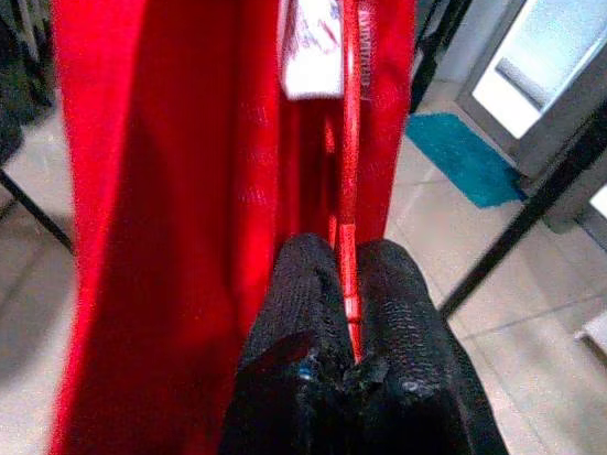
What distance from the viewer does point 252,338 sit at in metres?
0.068

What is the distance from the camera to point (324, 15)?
4.32 inches

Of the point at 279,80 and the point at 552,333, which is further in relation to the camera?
the point at 552,333

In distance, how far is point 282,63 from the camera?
0.377 ft

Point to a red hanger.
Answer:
(350, 133)

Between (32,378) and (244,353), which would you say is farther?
(32,378)

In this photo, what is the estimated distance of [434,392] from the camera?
5.7cm

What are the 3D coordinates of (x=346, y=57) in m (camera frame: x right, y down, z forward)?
(0.010, -0.040, 0.103)

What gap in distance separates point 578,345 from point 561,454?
0.297 metres

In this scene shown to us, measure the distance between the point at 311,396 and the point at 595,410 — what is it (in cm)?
121.2

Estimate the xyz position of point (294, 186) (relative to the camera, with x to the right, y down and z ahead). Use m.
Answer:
(-0.002, -0.012, 0.129)

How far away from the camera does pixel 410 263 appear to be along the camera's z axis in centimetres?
8.3

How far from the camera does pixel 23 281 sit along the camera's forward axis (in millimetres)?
920

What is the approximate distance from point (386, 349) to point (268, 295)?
0.022 meters

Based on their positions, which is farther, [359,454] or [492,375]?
[492,375]

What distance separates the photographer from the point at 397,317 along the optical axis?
68mm

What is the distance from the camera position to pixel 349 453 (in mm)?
59

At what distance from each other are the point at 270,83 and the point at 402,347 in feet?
0.269
